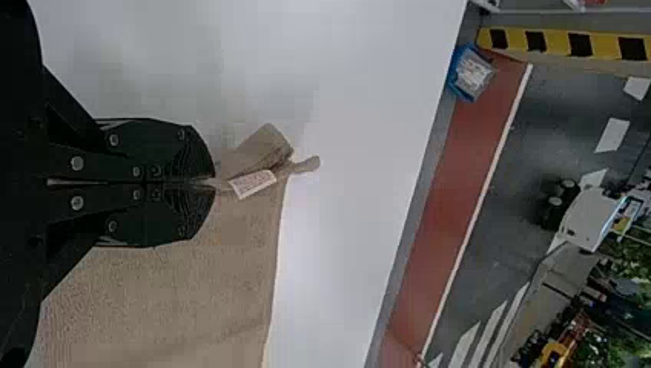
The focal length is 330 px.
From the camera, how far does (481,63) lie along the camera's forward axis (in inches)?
68.60

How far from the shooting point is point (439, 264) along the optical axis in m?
2.809

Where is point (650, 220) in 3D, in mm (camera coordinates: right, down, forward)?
(10030, 1159, 10190)

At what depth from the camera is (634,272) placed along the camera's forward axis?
667.9 cm

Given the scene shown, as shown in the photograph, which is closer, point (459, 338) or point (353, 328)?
point (353, 328)

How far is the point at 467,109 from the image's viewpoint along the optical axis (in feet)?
6.941

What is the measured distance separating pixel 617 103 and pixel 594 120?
103.2 centimetres

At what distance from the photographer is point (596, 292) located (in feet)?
22.645

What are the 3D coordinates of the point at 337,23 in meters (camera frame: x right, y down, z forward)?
(0.009, -0.127, 0.263)

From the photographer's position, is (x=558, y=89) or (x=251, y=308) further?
(x=558, y=89)

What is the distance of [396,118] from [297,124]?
12.8 centimetres

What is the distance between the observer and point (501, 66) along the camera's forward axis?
2198 mm

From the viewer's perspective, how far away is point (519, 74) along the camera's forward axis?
242.8 cm

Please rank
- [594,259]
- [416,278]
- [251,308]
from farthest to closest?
[594,259]
[416,278]
[251,308]

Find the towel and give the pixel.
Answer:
(169, 292)

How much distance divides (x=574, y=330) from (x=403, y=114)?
13161mm

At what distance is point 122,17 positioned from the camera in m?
0.176

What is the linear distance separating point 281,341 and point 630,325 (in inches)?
275.44
